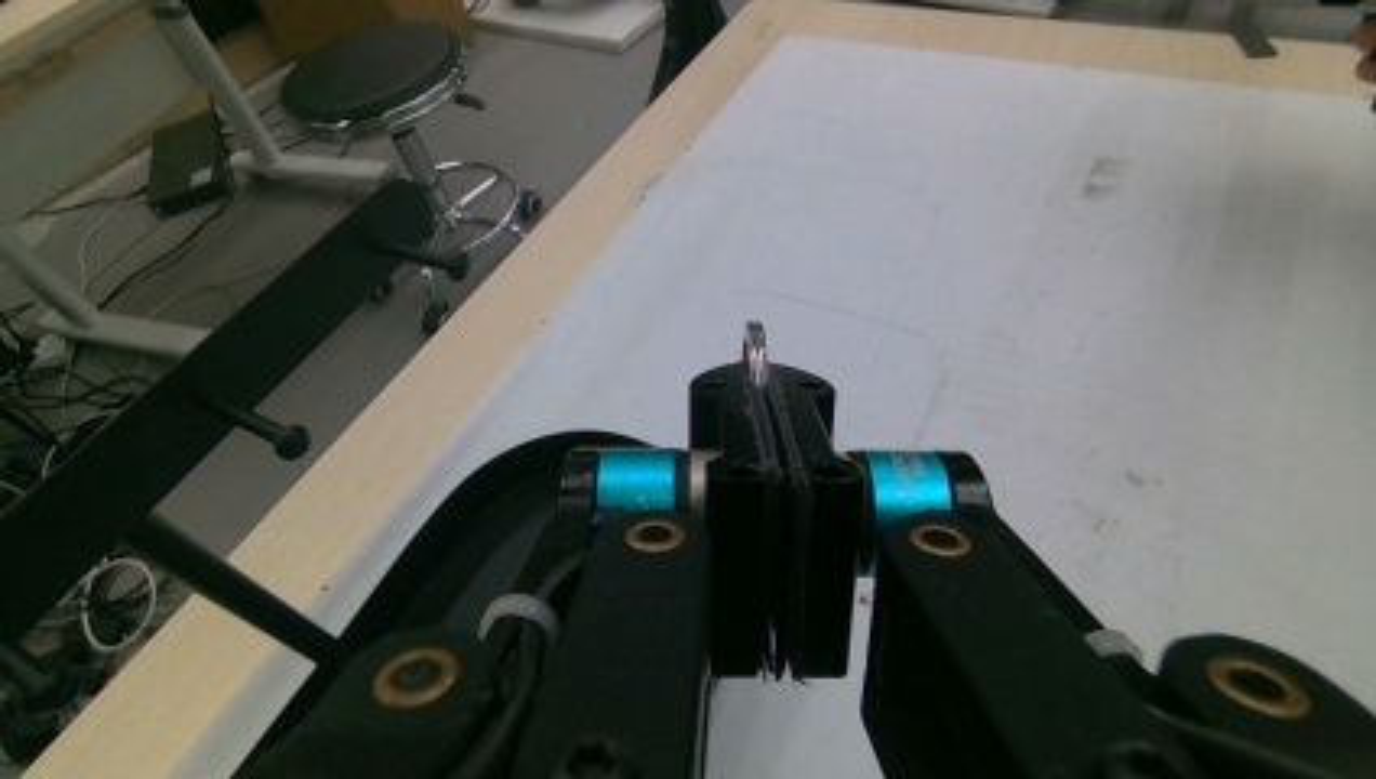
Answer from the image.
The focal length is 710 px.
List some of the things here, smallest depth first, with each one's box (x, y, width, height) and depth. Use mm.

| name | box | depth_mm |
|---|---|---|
| black round stool | [279, 23, 263, 311] | 1132 |
| black power adapter box | [146, 110, 88, 107] | 1860 |

